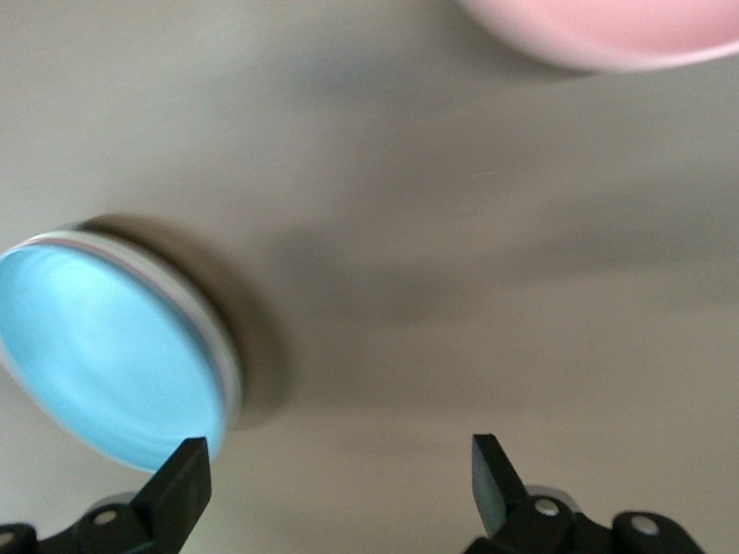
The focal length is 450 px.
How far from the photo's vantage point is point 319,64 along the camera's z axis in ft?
0.709

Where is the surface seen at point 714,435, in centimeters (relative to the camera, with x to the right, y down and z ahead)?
(19.2, 8.8, 24.8)

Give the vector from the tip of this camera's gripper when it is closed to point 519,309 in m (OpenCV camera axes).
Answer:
(0.092, -0.042, 0.085)

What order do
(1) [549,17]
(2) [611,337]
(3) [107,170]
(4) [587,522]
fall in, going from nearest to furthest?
(4) [587,522] < (1) [549,17] < (2) [611,337] < (3) [107,170]

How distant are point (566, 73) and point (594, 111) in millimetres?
20

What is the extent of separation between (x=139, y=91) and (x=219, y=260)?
4.36 inches

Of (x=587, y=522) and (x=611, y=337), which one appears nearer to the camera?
(x=587, y=522)

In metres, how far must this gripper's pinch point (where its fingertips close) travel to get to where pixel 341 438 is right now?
0.204

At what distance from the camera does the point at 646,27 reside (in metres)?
0.152

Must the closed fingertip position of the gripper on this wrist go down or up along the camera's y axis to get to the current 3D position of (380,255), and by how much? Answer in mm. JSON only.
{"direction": "up", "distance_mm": 73}

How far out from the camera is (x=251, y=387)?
0.361 metres

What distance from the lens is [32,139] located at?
29.9cm

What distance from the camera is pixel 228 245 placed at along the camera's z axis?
293 millimetres

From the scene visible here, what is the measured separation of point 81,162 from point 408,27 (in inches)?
9.28

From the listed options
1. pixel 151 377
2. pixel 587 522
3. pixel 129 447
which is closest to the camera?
pixel 587 522

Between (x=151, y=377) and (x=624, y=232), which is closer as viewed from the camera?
(x=624, y=232)

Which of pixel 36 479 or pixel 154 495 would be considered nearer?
pixel 154 495

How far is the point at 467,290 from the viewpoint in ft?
0.830

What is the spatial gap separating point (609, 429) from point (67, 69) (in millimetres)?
391

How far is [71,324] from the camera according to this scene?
325 millimetres

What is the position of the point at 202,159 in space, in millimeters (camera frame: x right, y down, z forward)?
(-101, -71, 266)

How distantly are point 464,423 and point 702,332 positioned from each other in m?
0.150

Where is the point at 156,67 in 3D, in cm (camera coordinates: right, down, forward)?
(-11.9, -11.7, 24.5)

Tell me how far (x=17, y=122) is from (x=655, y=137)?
0.376 m

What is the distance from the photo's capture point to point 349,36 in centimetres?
20.5

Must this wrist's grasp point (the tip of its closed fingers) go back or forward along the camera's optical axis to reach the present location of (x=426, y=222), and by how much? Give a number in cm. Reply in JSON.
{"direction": "forward", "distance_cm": 7.6}

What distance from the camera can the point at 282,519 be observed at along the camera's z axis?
1.491ft
